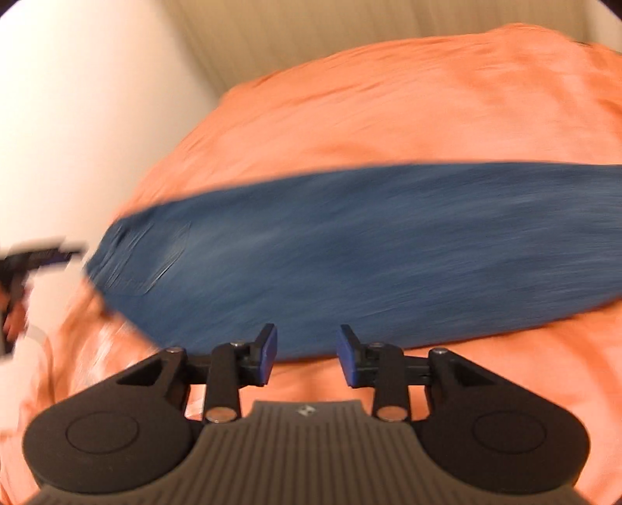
Q: Estimate the camera's range to the pants at x=350, y=253. I need it in centimeters. Number only.
A: 29.3
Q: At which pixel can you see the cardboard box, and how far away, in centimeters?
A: No cardboard box in this image.
Q: Could you tell me how far apart the point at x=474, y=169 and the bedspread at x=104, y=349 really are in centimeters? Number only.
A: 52.5
